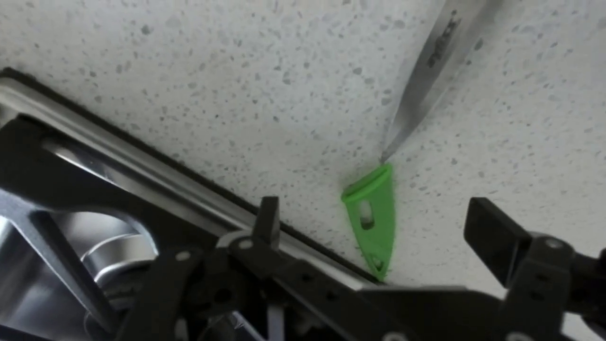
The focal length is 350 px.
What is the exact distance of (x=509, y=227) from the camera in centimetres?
12.8

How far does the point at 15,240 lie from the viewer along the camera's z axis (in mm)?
223

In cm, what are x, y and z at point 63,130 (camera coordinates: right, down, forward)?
(-10.8, -1.9, 15.6)

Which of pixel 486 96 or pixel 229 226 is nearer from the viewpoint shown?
pixel 486 96

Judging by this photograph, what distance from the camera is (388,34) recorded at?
0.473 feet

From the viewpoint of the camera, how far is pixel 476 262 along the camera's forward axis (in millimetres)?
240

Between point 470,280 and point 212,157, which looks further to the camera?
point 470,280

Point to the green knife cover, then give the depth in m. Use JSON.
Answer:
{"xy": [380, 227], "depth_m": 0.210}

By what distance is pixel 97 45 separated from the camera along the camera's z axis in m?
0.145

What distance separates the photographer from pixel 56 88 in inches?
6.15

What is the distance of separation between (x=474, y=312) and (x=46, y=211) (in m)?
0.161

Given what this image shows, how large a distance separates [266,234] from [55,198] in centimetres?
9.2

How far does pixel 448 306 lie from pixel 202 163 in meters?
0.137

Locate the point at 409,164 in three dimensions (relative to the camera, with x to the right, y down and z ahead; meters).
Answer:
(0.056, -0.004, 0.186)

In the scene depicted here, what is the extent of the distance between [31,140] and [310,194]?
132 millimetres

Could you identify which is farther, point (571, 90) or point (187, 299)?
point (571, 90)

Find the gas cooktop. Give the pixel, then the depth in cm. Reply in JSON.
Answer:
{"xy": [142, 166], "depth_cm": 17.1}

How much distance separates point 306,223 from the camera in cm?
21.4

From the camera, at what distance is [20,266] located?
0.855 feet
